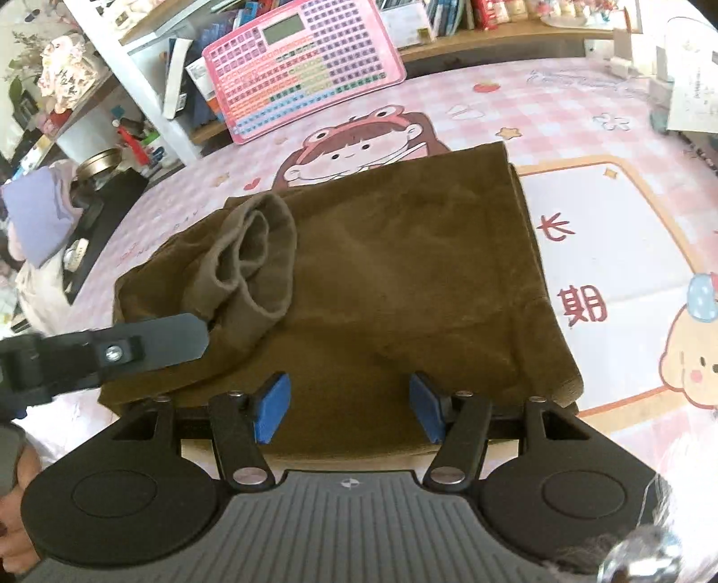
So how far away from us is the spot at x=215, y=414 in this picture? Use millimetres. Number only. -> 80
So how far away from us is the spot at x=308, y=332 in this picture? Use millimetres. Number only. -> 197
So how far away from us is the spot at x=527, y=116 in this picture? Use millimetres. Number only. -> 279
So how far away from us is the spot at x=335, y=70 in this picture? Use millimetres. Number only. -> 444
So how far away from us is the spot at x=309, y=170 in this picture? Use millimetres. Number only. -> 363
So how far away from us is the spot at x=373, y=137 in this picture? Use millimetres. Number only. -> 357
